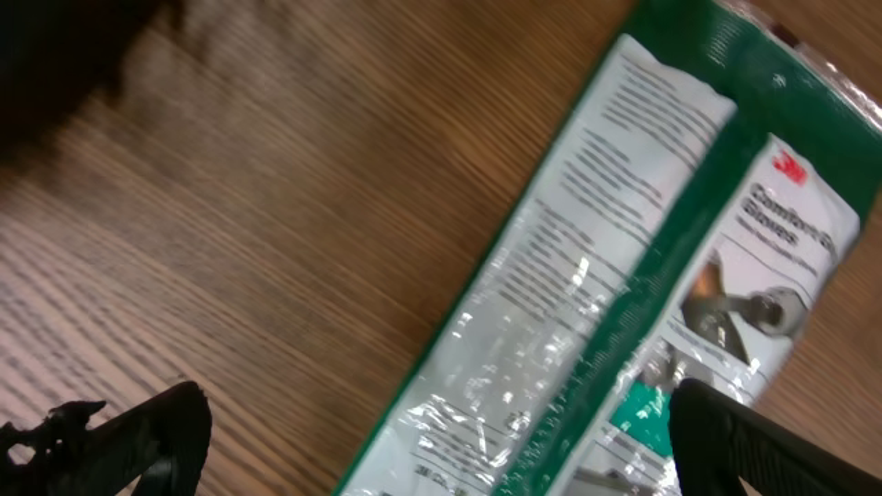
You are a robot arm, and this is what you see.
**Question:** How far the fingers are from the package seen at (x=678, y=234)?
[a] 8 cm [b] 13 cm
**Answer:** b

